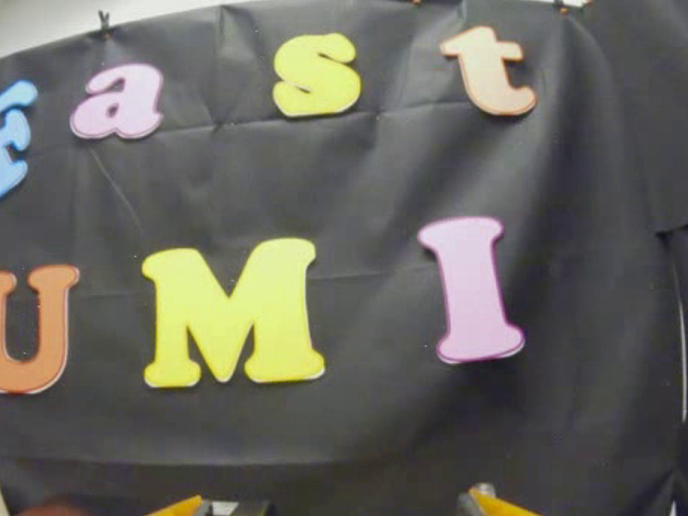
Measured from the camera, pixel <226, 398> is 86 cm away.
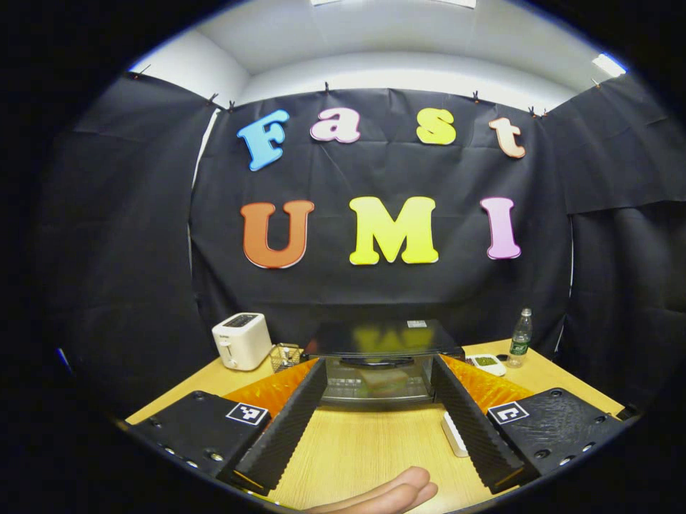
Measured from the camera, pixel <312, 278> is 87 cm away.
